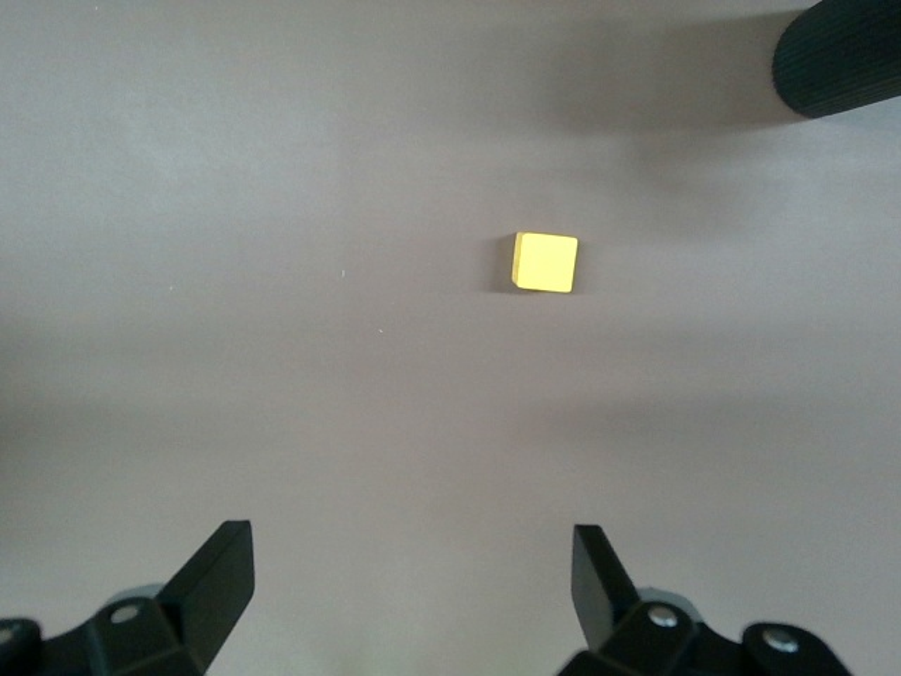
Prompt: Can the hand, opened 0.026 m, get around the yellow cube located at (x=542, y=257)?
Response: no

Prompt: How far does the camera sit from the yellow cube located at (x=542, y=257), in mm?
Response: Depth: 489 mm.

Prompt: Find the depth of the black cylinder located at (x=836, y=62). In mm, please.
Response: 417 mm, roughly.

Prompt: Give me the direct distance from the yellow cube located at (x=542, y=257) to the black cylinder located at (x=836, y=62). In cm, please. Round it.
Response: Approximately 27 cm.

